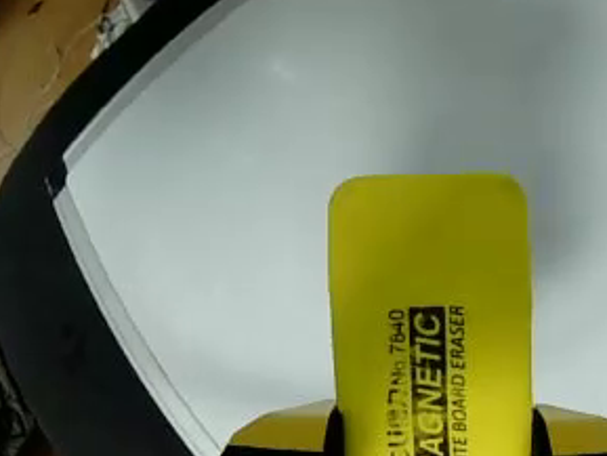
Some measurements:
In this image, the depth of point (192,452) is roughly twenty-three centimetres.
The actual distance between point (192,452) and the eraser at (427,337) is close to twenty centimetres.
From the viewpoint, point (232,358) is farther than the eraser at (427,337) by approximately thirteen centimetres.
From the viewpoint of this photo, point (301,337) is twenty-one centimetres away.
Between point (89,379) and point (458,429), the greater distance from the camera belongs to point (89,379).
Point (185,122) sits twenty-five centimetres from the camera.
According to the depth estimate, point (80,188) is twenty-seven centimetres from the camera.
